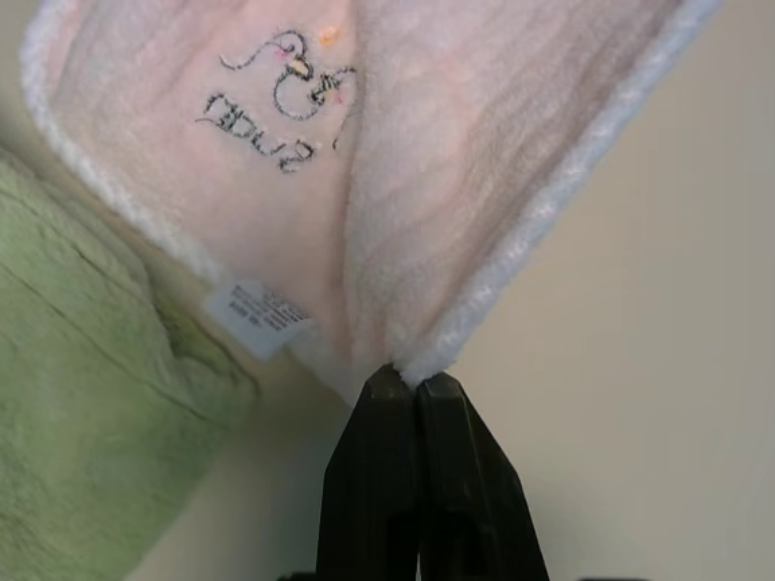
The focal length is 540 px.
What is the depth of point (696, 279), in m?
0.166
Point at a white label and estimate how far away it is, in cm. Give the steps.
Position in the image: (254, 311)
Endpoints: (226, 285), (288, 343)
Apparent span = √((288 − 226)² + (343 − 285)²) = 85 px
True span ≈ 2.7 cm
Distance = focal length × true span / apparent span = 540 × 2.7 / 85 = 17.2 cm
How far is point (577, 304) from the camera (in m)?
0.167
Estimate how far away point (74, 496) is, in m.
0.140
